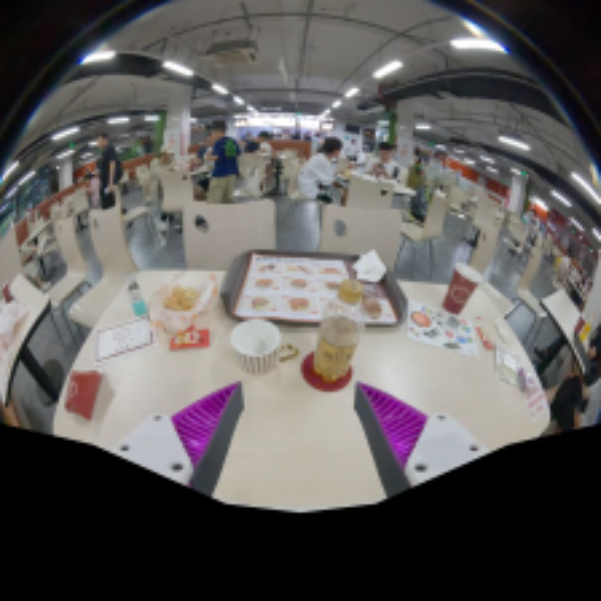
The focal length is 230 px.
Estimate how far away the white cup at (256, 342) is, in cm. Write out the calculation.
Real size ≈ 9.1 cm
Edges: (256, 320), (256, 374)
Apparent size = 374 - 320 = 54 px
Depth = focal length · real size / apparent size = 230 · 9.1 / 54 = 38.8 cm
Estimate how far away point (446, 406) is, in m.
0.337
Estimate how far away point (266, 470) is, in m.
0.252
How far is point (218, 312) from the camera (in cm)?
49.1
